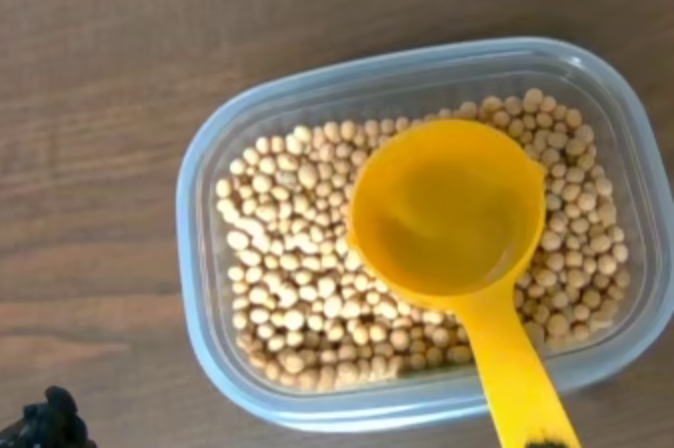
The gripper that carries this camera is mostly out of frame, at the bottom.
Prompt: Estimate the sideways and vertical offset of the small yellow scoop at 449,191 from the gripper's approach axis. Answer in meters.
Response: right 0.020, down 0.021

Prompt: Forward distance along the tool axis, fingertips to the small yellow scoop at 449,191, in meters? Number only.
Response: 0.144

